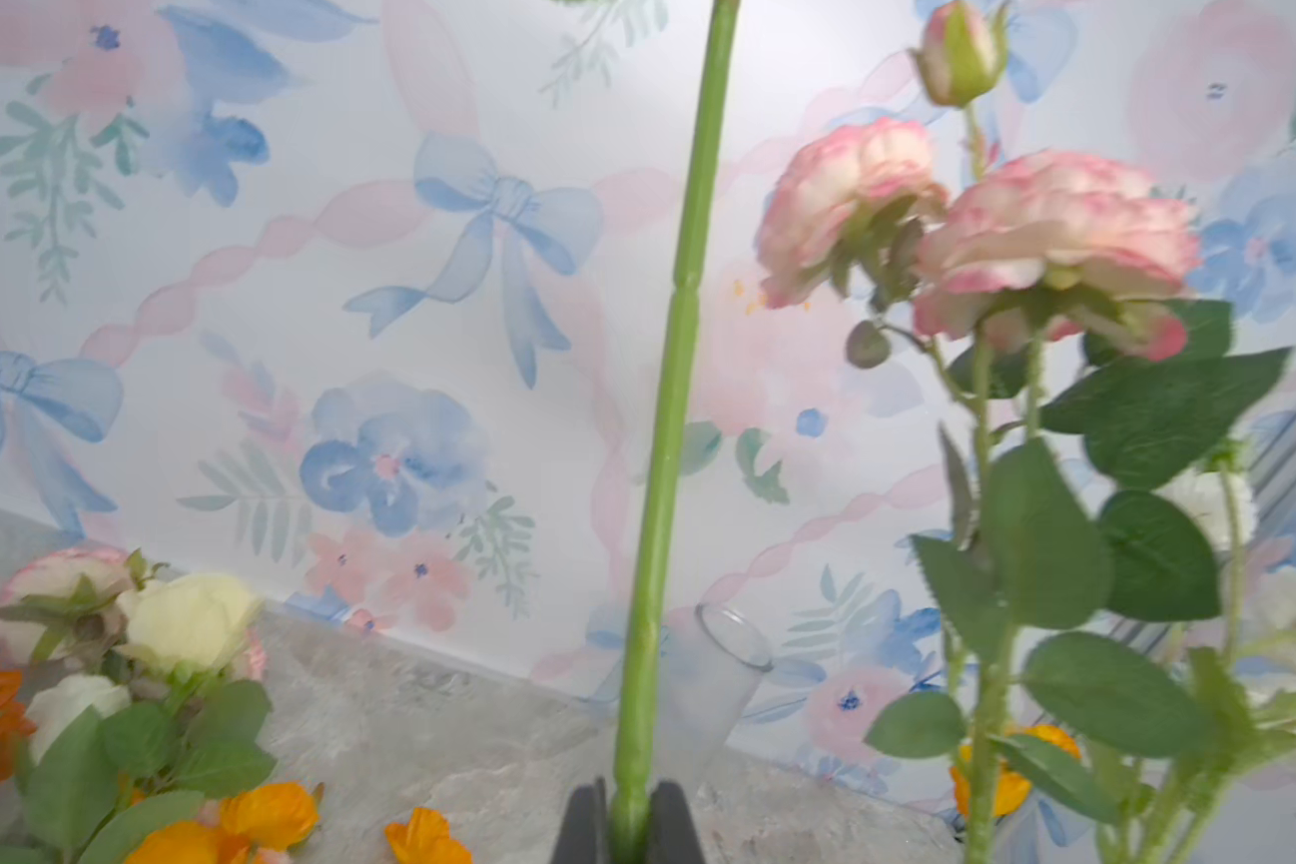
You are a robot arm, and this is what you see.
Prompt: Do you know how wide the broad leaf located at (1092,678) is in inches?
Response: about 0.9 in

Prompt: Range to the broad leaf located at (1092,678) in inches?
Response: about 6.7 in

